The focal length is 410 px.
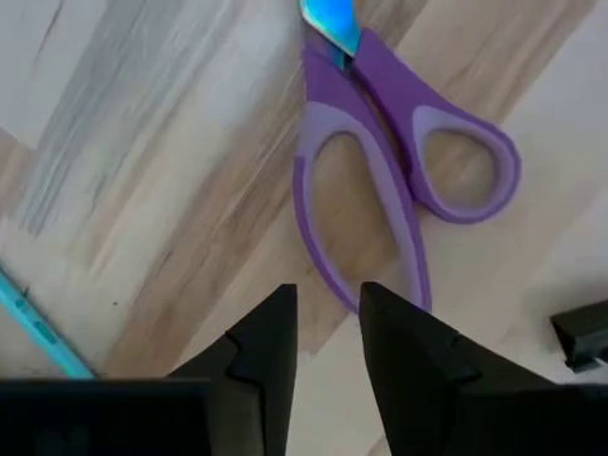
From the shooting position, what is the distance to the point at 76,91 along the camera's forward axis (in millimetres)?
142

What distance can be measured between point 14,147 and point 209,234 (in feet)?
0.26

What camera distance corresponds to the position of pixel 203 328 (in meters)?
0.16

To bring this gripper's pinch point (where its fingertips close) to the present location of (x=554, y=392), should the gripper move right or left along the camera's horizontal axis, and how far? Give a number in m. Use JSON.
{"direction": "right", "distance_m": 0.016}

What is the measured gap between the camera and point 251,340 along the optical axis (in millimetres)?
72

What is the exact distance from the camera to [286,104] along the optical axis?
0.14 meters

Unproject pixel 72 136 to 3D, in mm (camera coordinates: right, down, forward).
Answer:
(-83, -33, 145)

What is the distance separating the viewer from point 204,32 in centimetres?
13.7

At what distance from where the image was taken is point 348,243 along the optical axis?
0.496ft

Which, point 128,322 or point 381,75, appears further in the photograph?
point 128,322

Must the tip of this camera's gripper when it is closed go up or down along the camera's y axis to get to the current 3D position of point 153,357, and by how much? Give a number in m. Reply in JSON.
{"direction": "down", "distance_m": 0.032}

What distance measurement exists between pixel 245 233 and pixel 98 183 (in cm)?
5.7

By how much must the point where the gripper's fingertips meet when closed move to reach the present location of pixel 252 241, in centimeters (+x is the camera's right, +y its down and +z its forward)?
(-2.6, -1.5, 4.2)

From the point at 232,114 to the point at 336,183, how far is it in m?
0.04

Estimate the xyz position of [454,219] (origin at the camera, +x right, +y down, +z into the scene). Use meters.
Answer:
(0.052, -0.003, 0.144)

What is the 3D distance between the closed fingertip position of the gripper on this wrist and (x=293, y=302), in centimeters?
2.1

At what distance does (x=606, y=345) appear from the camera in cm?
14.5

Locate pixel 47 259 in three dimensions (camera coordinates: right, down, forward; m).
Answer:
(-0.100, 0.012, 0.155)

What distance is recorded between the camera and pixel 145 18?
13.6cm

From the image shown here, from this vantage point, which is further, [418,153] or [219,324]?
[219,324]

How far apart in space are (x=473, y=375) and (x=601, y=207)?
0.396 ft

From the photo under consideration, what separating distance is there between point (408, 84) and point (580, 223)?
8.0 centimetres

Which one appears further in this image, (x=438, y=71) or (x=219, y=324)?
(x=219, y=324)

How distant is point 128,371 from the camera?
0.541 ft

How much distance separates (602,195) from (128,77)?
170 millimetres
